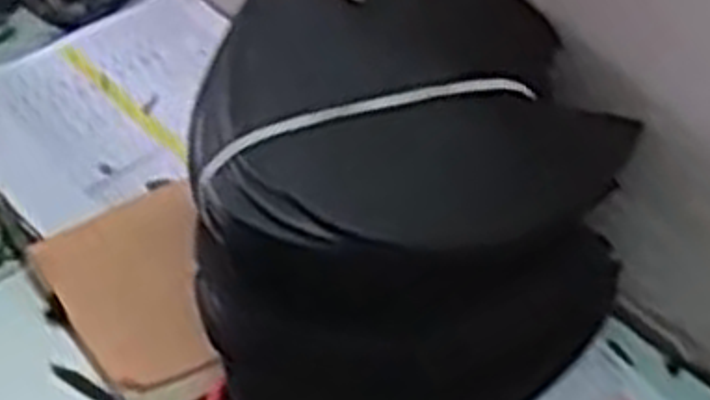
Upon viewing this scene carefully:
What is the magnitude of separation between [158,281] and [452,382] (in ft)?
0.641

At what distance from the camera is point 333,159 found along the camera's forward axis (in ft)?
2.029

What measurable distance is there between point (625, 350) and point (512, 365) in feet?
0.315

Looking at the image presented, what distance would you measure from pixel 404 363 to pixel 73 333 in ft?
0.726

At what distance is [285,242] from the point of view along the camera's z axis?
23.34 inches

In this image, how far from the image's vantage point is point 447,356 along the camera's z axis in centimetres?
65.5

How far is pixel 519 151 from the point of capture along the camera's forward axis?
64.3 centimetres

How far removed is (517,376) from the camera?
2.327 feet

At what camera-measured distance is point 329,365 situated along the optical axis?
63.7cm

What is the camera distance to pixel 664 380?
29.44 inches

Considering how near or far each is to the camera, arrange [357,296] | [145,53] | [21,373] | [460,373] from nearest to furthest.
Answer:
1. [357,296]
2. [460,373]
3. [21,373]
4. [145,53]

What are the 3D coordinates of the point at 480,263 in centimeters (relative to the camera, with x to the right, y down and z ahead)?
(5.6, 2.8, 60.4)

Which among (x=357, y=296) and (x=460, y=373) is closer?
(x=357, y=296)

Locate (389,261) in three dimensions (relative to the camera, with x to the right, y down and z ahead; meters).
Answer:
(0.015, 0.026, 0.584)

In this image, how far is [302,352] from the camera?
2.080ft

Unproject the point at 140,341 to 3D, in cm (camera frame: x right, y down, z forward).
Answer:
(-11.8, 7.8, 75.2)

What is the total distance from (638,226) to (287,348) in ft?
0.762

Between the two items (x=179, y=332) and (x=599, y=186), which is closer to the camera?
(x=599, y=186)

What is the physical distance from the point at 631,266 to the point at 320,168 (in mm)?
230

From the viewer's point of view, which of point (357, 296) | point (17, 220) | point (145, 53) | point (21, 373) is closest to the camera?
point (357, 296)

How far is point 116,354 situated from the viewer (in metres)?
0.752

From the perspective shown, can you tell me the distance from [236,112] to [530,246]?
148 mm

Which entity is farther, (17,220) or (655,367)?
(17,220)
